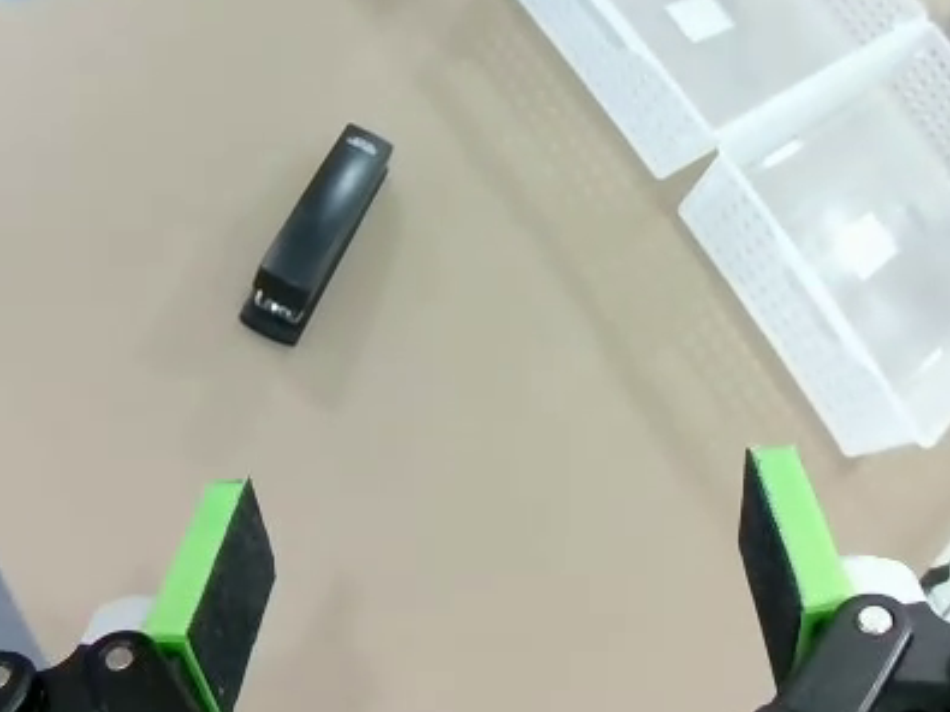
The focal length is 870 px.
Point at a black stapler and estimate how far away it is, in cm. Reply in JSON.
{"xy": [301, 263], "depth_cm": 40.4}
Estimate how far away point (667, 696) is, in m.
0.405
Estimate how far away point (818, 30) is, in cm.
65.1
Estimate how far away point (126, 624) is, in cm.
10.6
